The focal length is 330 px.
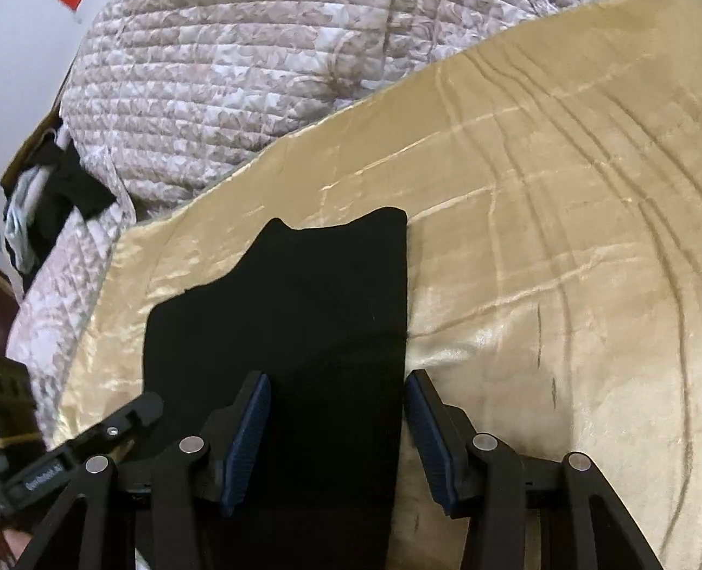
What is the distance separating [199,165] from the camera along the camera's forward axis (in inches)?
19.18

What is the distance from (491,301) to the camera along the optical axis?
0.12m

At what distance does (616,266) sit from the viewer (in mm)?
94

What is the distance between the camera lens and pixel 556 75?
17.2 cm

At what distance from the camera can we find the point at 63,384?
0.37 metres

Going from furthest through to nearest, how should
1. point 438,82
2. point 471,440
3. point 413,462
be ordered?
point 438,82, point 413,462, point 471,440

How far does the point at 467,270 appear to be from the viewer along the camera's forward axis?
136mm

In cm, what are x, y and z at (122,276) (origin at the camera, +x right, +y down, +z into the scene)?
(-39.1, -1.7, 47.6)

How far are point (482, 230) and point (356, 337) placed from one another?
75 millimetres

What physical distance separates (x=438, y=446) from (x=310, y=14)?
45.1 centimetres

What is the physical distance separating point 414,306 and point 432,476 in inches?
3.02

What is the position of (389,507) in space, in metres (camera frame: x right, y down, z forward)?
(0.014, 0.074, 0.093)

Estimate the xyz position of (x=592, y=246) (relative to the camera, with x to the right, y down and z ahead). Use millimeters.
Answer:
(95, -16, 105)

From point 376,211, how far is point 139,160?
1.735 ft

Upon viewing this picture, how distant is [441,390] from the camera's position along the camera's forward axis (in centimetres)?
11.0

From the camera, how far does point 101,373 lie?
1.120 feet

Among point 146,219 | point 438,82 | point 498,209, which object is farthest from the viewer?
point 146,219

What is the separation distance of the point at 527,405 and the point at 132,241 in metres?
0.63

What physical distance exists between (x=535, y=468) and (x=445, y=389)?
0.154 feet

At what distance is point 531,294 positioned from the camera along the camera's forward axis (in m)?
0.11

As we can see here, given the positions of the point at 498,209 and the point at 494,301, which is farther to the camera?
the point at 498,209

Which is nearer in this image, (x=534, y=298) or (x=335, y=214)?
(x=534, y=298)

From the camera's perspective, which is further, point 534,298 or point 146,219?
point 146,219
